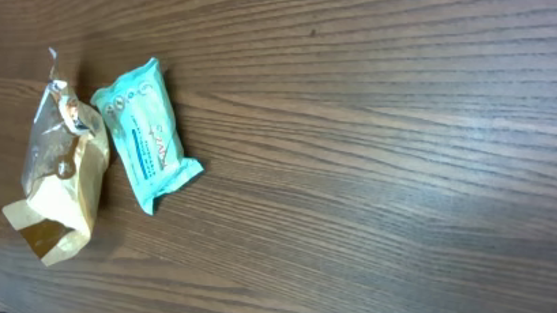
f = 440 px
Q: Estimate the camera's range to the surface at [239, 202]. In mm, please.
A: 385 mm.
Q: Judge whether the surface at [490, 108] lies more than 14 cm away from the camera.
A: Yep.
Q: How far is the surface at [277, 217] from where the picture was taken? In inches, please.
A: 14.6 in.
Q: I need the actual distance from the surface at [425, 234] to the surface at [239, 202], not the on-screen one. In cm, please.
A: 15.2 cm.
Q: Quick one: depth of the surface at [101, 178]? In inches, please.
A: 17.1 in.
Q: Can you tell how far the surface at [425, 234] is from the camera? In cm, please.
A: 32.3 cm.
